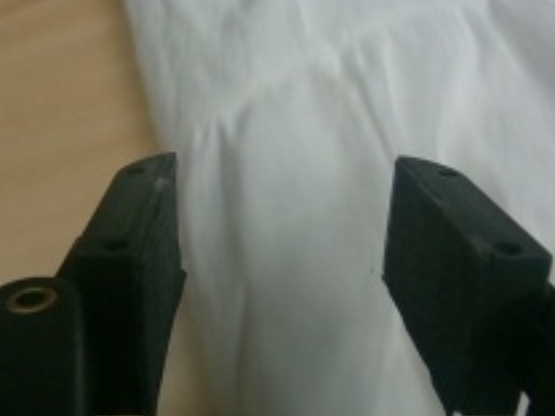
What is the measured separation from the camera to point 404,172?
99 mm

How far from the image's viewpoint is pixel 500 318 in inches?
3.01

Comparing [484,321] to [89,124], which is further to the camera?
[89,124]

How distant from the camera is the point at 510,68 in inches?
7.89

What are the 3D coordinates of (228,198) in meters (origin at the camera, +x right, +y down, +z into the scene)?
(-0.015, -0.003, 0.174)

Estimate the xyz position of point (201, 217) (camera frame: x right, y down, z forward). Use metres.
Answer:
(-0.023, 0.003, 0.170)

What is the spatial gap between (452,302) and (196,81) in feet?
0.452

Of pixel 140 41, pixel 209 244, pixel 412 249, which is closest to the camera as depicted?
pixel 412 249

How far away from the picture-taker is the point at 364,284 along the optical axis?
16.3 centimetres

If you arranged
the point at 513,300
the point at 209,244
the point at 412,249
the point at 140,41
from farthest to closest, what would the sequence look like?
1. the point at 140,41
2. the point at 209,244
3. the point at 412,249
4. the point at 513,300

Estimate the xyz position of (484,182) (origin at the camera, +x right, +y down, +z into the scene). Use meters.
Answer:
(0.061, -0.008, 0.177)

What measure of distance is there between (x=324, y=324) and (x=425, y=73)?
0.095 metres

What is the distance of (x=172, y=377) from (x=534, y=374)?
9.2 cm

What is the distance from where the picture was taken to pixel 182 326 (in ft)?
0.498

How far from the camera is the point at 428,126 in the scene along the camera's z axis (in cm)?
18.7

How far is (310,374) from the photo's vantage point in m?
0.149

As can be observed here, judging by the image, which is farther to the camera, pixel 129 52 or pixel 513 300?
pixel 129 52

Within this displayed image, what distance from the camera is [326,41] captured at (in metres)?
0.208

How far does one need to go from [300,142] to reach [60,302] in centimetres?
12.6

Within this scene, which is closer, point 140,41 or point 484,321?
point 484,321

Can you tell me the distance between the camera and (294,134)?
0.613ft

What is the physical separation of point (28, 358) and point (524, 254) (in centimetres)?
5.9

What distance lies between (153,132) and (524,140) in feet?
0.383
